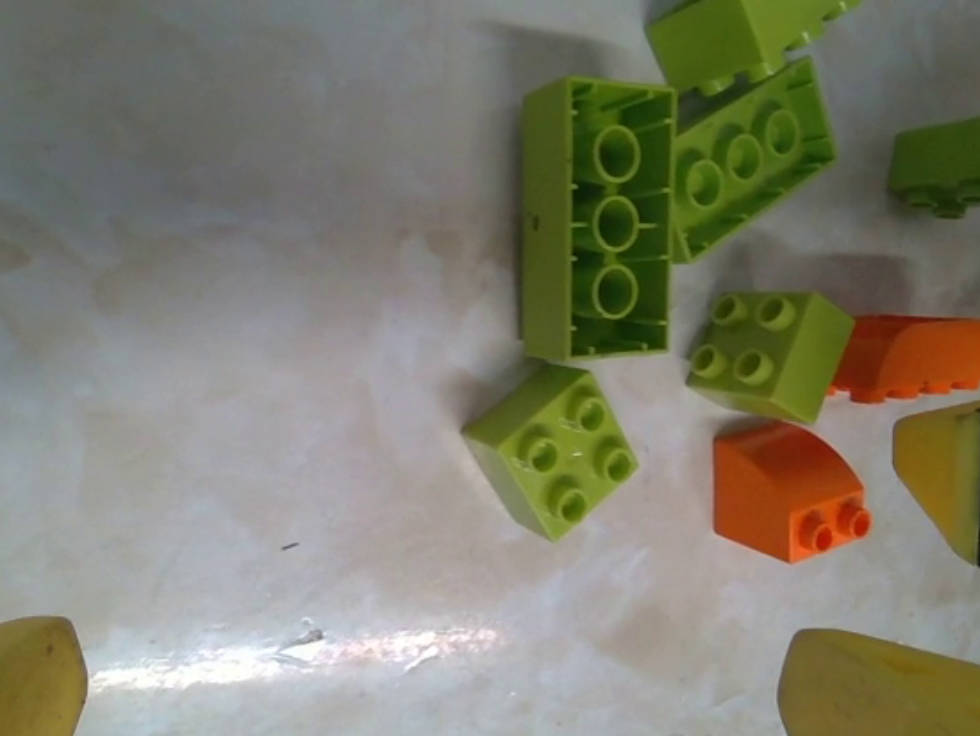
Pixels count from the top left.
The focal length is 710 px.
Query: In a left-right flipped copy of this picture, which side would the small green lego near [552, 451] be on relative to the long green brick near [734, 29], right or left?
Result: right
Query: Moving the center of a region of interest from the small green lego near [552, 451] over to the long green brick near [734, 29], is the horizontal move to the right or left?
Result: right
